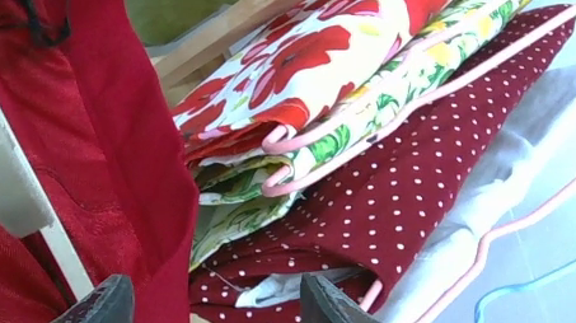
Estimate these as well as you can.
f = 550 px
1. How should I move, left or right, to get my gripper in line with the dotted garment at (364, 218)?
right
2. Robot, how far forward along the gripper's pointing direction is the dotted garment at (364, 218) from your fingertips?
0.098 meters
